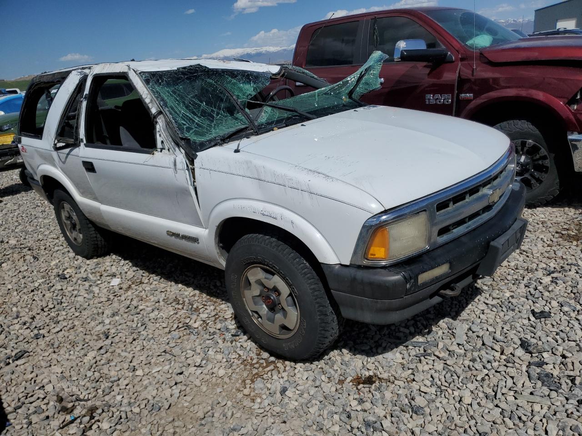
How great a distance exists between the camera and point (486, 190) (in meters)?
2.62

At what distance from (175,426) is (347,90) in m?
2.89

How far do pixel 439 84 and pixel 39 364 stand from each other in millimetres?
4518

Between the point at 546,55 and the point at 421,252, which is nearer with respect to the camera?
the point at 421,252

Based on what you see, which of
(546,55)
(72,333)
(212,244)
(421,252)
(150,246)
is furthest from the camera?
(150,246)

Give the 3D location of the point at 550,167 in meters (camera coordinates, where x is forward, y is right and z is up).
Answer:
(4.45, 2.55, 0.50)

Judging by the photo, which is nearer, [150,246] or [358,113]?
[358,113]

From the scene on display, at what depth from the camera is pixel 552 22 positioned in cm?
3200

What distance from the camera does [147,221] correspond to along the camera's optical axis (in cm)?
348

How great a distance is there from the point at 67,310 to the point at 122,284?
519mm

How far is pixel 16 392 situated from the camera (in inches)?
115

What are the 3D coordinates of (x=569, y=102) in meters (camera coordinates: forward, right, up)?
(4.14, 2.53, 1.05)

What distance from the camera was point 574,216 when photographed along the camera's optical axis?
4.49 metres

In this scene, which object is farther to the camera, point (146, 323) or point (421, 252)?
point (146, 323)

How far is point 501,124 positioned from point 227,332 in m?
3.38

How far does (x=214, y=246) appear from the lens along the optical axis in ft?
9.89

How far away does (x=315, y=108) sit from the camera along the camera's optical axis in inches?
140

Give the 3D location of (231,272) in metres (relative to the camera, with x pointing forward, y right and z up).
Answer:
(2.88, -0.38, -0.34)

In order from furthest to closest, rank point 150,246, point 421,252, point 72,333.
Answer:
point 150,246
point 72,333
point 421,252

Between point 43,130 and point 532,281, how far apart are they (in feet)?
14.7

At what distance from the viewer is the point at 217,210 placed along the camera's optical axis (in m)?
2.83

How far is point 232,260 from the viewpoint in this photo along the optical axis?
2.85 m

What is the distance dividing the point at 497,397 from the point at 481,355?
14.0 inches
